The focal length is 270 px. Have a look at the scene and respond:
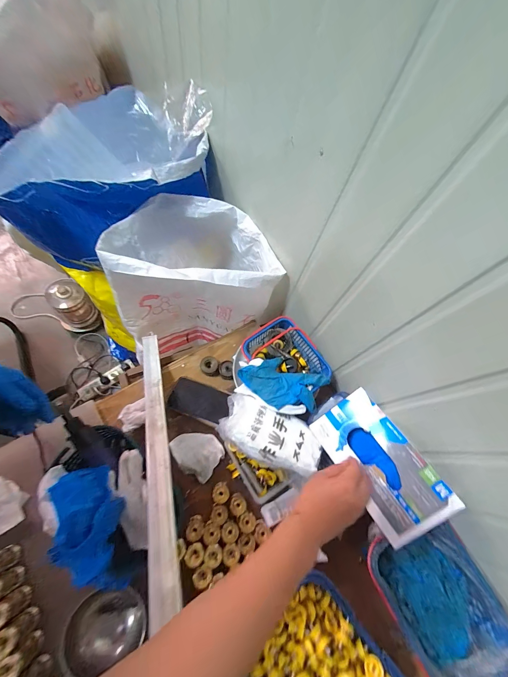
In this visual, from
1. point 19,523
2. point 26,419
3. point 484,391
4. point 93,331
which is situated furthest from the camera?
point 93,331

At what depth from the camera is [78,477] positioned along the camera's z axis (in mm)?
411

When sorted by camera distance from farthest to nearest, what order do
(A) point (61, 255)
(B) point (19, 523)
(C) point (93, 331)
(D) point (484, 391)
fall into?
1. (C) point (93, 331)
2. (A) point (61, 255)
3. (B) point (19, 523)
4. (D) point (484, 391)

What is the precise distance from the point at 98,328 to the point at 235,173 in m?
0.872

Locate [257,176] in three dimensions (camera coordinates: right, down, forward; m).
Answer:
(0.008, -0.398, 0.651)

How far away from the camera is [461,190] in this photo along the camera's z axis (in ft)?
0.846

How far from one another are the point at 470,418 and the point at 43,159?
833 millimetres

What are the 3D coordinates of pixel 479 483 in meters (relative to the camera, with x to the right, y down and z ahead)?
(0.333, 0.214, 0.392)

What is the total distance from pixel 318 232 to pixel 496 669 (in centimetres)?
75.7

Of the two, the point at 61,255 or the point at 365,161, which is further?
the point at 61,255

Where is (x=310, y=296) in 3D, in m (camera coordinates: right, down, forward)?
(0.128, -0.095, 0.602)

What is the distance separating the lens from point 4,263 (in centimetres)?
119.6

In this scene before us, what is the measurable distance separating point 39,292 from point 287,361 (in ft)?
3.956

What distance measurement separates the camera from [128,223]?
22.72 inches

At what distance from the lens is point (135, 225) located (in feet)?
1.969

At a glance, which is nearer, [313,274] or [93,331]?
[313,274]

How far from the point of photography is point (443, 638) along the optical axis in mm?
446

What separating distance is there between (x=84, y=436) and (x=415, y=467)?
0.543 meters

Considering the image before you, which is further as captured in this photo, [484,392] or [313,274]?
[313,274]

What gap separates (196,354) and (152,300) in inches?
6.55

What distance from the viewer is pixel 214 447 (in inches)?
21.32

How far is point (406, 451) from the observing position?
17.23 inches

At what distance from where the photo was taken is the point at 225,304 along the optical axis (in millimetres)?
660
